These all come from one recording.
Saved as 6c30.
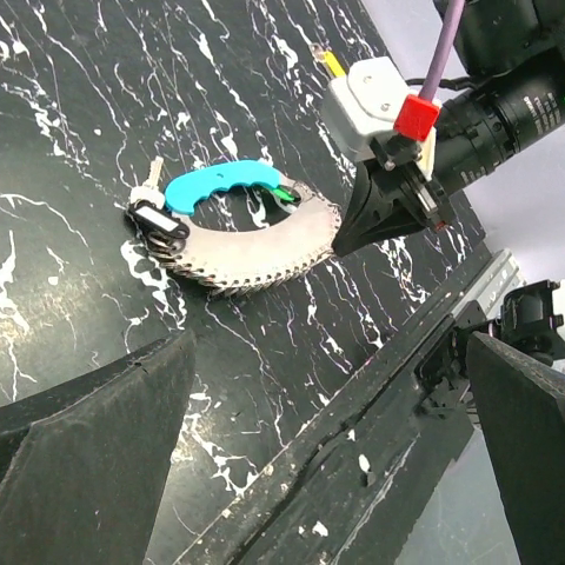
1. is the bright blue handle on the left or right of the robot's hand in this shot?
left
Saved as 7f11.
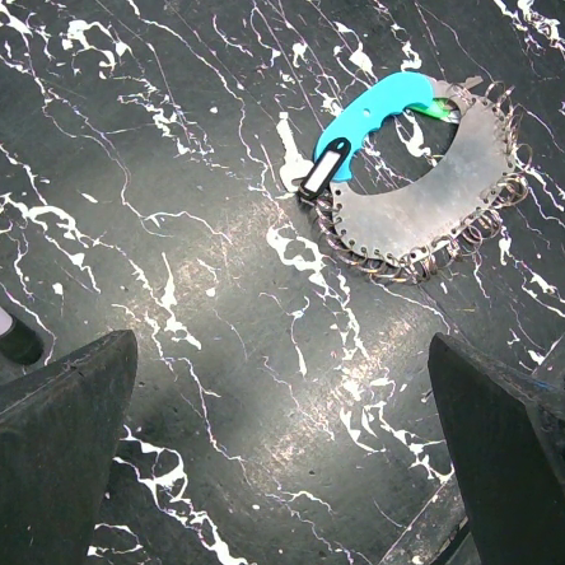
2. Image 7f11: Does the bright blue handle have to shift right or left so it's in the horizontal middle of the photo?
left
